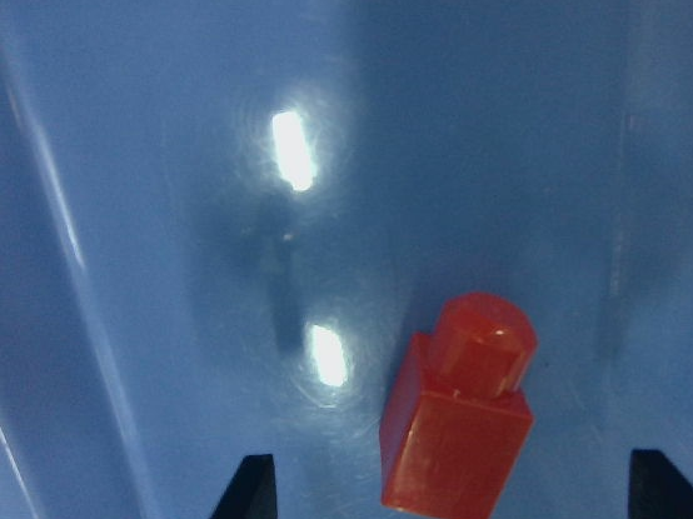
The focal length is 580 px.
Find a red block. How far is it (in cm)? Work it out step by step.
Location: (457, 423)
Opposite edges: (421, 514), (502, 300)
Size in the image = √((502 - 421)² + (514 - 300)²) = 229 px
Physical size ≈ 6.3 cm
Distance from the camera = focal length · physical size / size in the image = 580 · 6.3 / 229 = 16.0 cm
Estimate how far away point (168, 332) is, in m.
0.167
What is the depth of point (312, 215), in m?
0.157
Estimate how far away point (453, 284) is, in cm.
16.8
